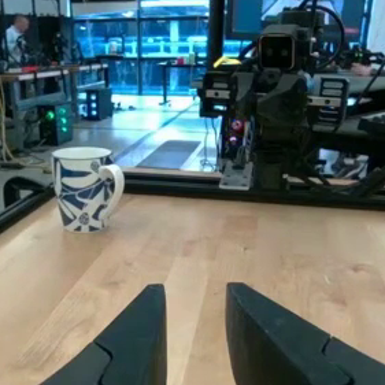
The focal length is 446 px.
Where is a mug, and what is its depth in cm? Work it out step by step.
Location: (85, 186)
Edge pixels: (85, 147), (93, 230)
Apparent size = sqrt((93 - 85)^2 + (230 - 147)^2) = 83 px
Actual size: about 11.6 cm
Depth = focal length * actual size / apparent size = 446 * 11.6 / 83 = 62.3 cm
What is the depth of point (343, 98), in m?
0.558
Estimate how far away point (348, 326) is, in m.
0.406
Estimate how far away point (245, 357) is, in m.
0.089
